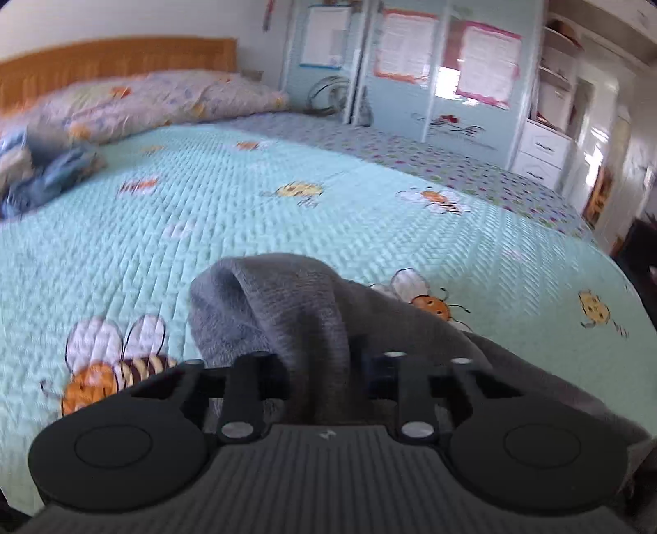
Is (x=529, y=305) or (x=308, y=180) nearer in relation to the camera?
(x=529, y=305)

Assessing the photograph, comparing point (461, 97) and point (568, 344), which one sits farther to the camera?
point (461, 97)

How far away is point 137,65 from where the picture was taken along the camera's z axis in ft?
3.817

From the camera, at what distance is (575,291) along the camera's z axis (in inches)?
15.31

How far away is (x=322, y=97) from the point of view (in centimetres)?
241.3

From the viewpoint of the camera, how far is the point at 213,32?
1574mm

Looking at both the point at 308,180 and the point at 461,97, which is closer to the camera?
the point at 308,180

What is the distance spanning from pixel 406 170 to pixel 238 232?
0.597m

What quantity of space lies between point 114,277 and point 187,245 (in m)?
0.107

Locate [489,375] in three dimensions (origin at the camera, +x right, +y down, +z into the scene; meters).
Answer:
(0.045, 0.030, 0.075)

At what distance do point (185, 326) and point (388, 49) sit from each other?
2568 millimetres

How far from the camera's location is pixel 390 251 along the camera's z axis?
0.416 meters

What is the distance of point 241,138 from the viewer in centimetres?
90.6

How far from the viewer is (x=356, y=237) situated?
435mm

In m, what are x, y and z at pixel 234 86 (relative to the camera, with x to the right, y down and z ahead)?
(-0.513, -0.976, 1.365)

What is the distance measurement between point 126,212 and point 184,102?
0.997 meters

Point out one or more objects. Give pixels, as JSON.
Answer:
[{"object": "grey garment", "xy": [295, 303]}]

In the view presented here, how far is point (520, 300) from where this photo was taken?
0.355m
